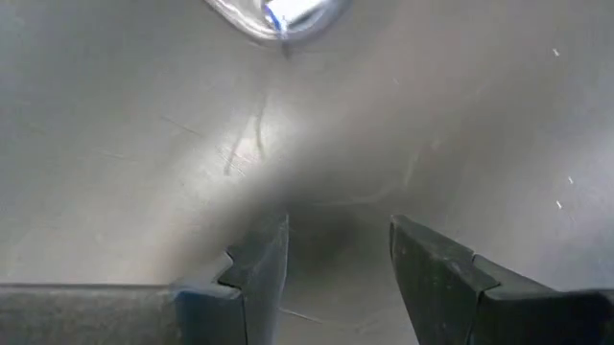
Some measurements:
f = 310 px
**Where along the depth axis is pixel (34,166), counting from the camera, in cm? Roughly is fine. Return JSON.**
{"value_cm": 13}

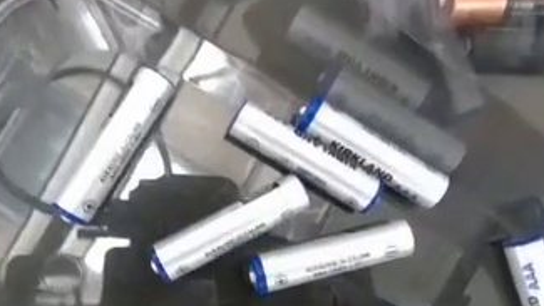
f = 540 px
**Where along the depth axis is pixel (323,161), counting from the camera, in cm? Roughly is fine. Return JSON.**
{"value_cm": 14}

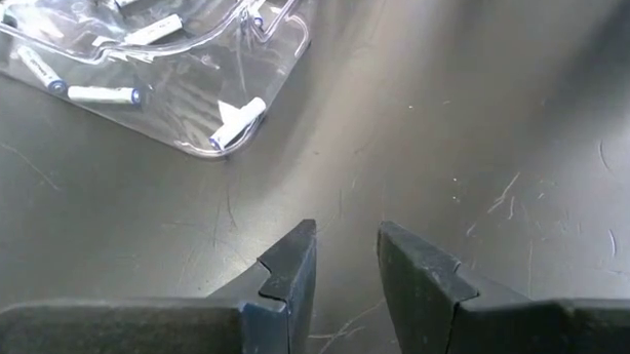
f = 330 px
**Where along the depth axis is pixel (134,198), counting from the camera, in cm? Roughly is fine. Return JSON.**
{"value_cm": 21}

